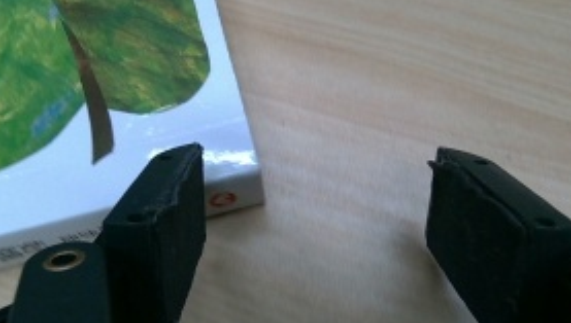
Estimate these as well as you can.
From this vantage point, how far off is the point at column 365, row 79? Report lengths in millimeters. 138 mm.
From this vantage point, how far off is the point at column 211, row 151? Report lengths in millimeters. 97 mm.
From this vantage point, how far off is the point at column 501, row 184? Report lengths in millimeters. 78 mm.
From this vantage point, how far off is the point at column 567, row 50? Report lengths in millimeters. 140 mm.
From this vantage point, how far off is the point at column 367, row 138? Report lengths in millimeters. 128 mm.
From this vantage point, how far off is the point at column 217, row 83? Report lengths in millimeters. 106 mm.
